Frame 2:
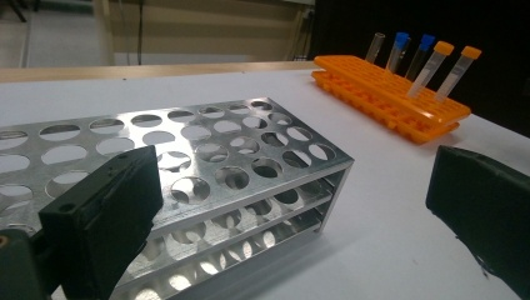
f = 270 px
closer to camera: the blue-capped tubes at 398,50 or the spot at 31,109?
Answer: The spot at 31,109.
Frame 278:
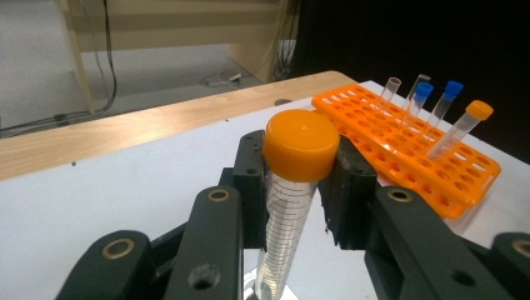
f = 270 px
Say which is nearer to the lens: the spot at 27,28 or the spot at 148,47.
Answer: The spot at 148,47.
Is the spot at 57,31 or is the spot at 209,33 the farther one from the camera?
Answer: The spot at 57,31.
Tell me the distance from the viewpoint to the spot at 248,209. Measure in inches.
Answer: 3.2 in.
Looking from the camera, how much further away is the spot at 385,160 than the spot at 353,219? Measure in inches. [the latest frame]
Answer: 11.1 in.
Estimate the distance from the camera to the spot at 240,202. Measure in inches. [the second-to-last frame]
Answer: 5.5 in.
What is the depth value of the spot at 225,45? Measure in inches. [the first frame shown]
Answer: 67.8 in.
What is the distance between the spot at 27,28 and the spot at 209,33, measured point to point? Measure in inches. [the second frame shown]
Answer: 67.8 in.
